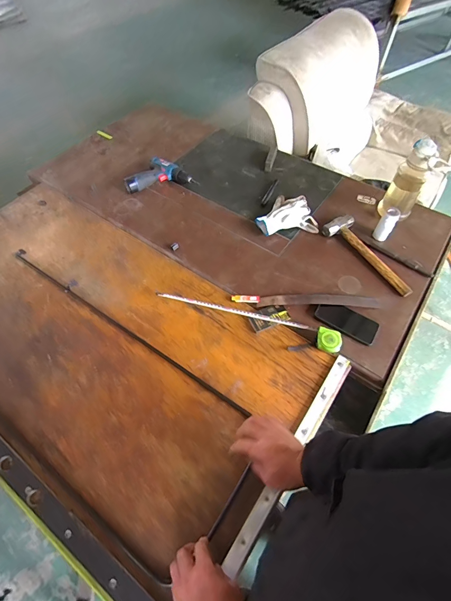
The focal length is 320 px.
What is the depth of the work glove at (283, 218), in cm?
103.2
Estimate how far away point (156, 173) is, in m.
1.094
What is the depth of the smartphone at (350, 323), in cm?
83.5
